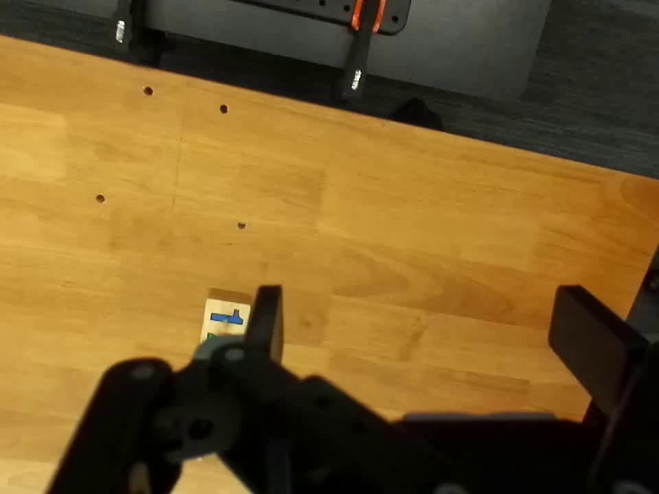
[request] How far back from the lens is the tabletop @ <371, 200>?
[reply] I'd say 59cm.
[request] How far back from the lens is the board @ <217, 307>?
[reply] I'd say 61cm.
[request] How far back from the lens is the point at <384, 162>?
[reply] I'd say 57cm.
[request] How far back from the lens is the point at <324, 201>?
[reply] I'd say 58cm.
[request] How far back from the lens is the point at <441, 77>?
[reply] I'd say 57cm.
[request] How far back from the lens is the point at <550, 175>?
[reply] I'd say 59cm.
